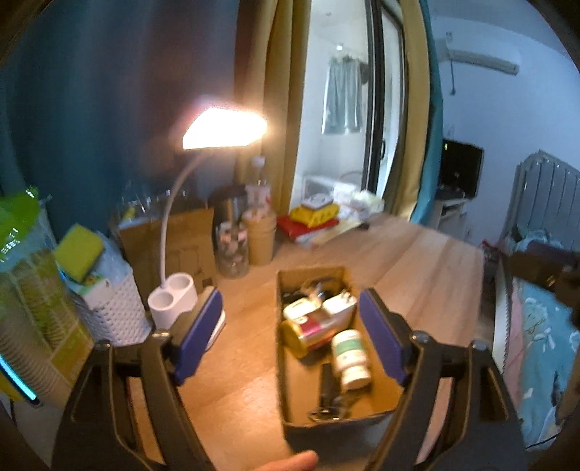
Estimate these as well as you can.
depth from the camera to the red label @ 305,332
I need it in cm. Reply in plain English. Relative to the camera, the red label @ 305,332 sits at a depth of 26 centimeters.
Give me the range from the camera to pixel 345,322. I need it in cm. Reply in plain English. Along the camera's viewing axis, pixel 345,322 is 31 centimeters out.
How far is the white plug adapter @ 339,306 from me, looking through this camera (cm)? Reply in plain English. The range from the camera to the white plug adapter @ 339,306 is 30 centimeters.
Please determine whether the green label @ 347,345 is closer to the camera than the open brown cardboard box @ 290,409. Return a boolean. False
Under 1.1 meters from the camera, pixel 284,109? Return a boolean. True
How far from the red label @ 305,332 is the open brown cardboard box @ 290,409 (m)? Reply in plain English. Going straight from the open brown cardboard box @ 290,409 to the red label @ 305,332 covers 0.10 meters.
